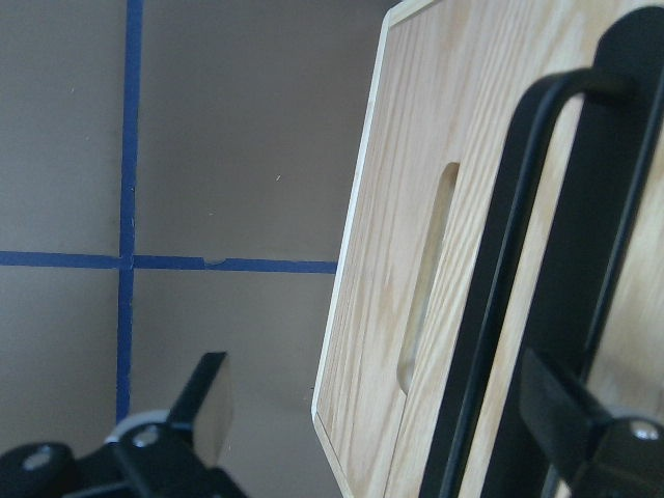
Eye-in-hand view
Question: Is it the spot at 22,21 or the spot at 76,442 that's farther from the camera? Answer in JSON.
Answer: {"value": "spot at 76,442"}

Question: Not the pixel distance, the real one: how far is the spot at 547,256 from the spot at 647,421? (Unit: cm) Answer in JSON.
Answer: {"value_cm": 6.0}

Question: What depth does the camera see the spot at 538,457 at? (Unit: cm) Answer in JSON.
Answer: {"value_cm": 14.3}

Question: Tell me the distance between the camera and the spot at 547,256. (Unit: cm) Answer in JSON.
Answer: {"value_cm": 15.3}

